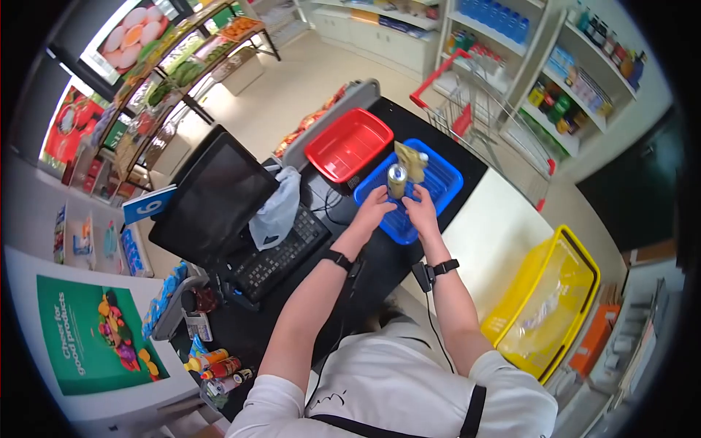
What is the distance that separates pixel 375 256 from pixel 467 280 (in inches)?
12.63

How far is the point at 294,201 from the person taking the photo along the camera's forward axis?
745mm

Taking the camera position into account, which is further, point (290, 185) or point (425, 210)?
point (290, 185)

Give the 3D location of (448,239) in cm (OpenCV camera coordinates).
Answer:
(31.1, 7.2, 65.3)

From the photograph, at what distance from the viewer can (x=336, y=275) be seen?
0.437 metres

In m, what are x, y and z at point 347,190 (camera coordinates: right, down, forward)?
(-0.007, -0.101, 0.868)

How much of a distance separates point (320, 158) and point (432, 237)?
21.51 inches

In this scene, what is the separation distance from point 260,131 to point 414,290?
1863 mm

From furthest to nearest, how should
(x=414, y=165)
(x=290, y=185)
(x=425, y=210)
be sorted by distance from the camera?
(x=290, y=185)
(x=414, y=165)
(x=425, y=210)

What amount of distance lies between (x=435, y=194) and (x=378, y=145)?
0.886 feet

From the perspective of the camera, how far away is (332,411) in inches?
8.73

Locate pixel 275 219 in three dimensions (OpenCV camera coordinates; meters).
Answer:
(-0.256, 0.010, 0.758)

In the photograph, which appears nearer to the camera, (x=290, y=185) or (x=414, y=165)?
(x=414, y=165)

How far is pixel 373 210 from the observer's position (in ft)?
1.624

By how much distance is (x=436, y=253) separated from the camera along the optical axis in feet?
1.554

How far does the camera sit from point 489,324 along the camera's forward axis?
524mm

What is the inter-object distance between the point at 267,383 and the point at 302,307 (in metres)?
0.159

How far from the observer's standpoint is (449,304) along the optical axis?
405 millimetres

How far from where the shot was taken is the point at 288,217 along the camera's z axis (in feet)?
2.441

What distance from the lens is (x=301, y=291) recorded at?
15.63 inches

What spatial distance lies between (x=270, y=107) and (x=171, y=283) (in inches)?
66.85

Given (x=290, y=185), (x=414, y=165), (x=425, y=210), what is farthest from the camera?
(x=290, y=185)
